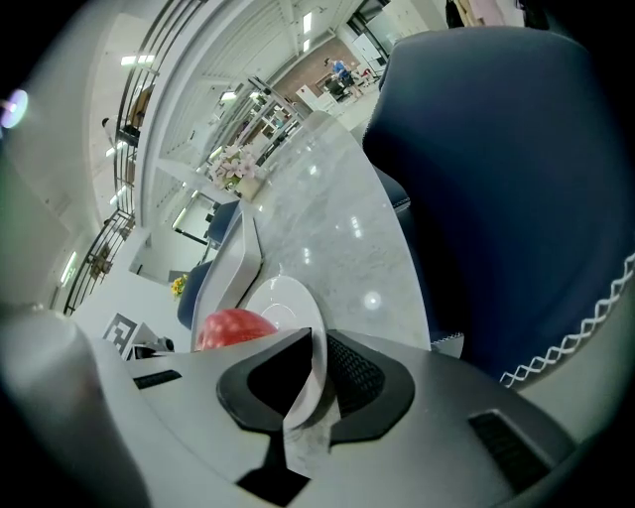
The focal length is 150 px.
- depth to the plate @ [282, 299]: 150 mm
- front-most of the spot at pixel [343, 192], the spot at pixel [212, 208]: the spot at pixel [343, 192]
- closer to viewer the spot at pixel [305, 145] vs the spot at pixel [336, 324]: the spot at pixel [336, 324]
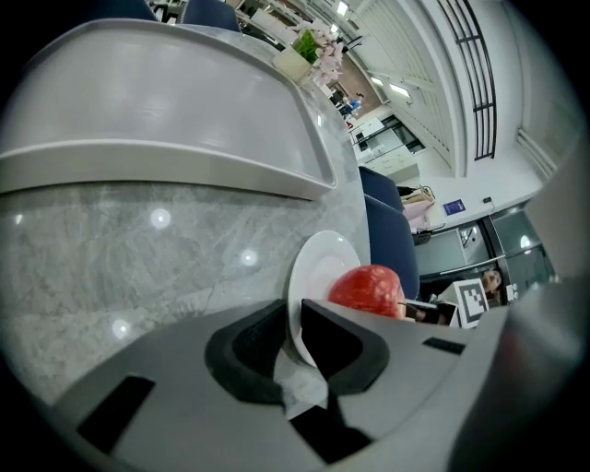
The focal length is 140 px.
- depth to the apple @ [368, 289]: 122 mm
- front-most of the plate @ [318, 268], the spot at pixel [182, 209]: the spot at pixel [182, 209]
- closer to viewer the spot at pixel [215, 306] vs the spot at pixel [360, 285]: the spot at pixel [215, 306]
